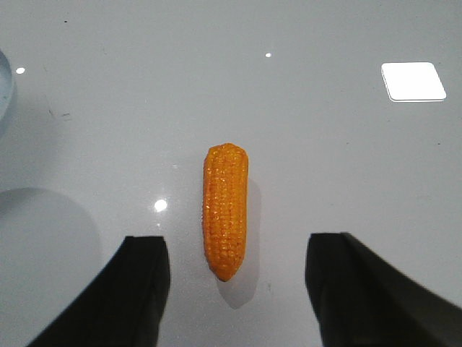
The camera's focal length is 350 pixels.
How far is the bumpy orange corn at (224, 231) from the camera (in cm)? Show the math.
True size ≈ 13.2 cm
Opposite edges: (223, 280), (226, 143)
Size in the image = sqrt((226 - 223)^2 + (280 - 143)^2) = 137 px
Depth = focal length * true size / size in the image = 350 * 13.2 / 137 = 33.7 cm
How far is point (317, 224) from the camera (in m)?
0.35
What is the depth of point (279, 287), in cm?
31.5
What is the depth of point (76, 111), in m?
0.45
